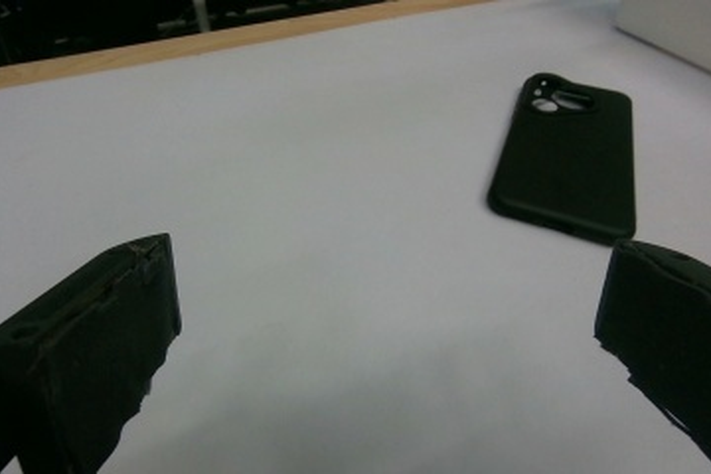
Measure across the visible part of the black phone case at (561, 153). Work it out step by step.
Physical size ≈ 7.6 cm
Opposite edges: (506, 138), (633, 174)
Size in pixels = sqrt((633 - 506)^2 + (174 - 138)^2) = 132 px
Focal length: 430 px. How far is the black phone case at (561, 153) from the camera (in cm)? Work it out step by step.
Depth = focal length * physical size / size in pixels = 430 * 7.6 / 132 = 24.8 cm
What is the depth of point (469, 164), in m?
0.274
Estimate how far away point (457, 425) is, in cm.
16.4
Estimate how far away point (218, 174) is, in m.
0.265
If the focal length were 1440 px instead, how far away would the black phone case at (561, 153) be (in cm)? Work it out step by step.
Depth = focal length * physical size / size in pixels = 1440 * 7.6 / 132 = 82.9 cm
